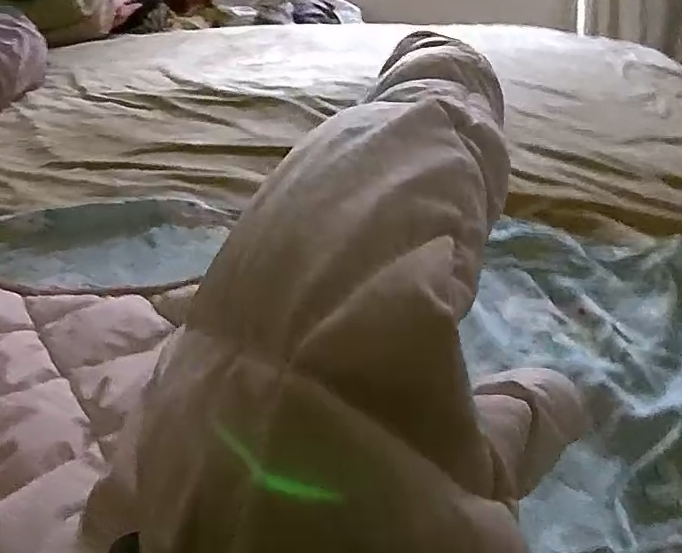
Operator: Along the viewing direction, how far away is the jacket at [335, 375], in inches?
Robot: 2.9 in
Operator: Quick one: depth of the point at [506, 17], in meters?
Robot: 2.517 m
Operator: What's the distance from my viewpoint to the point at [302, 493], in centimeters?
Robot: 6.6 cm
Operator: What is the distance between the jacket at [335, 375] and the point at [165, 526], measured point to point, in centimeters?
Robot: 3.0 cm
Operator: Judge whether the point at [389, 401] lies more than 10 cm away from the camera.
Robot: No
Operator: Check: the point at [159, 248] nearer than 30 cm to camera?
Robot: No
